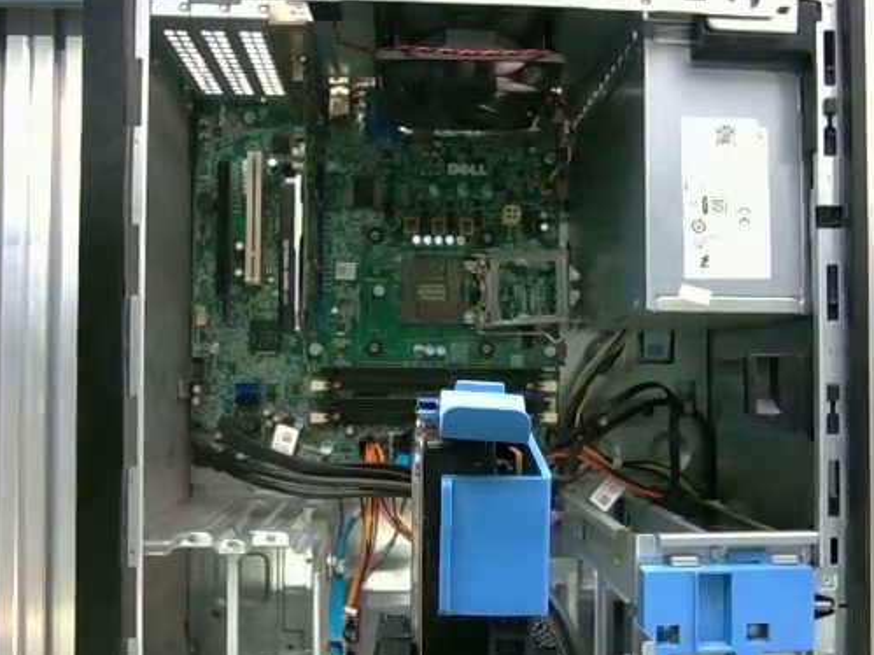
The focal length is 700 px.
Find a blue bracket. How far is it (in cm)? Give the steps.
Position in the image: (741, 612)
Edges: (725, 563), (725, 654)
Size in the image = 654 − 563 = 91 px
Actual size ≈ 4.2 cm
Distance = focal length × actual size / size in the image = 700 × 4.2 / 91 = 32.3 cm
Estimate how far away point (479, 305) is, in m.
0.460
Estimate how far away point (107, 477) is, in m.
0.298
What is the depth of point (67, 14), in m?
0.471
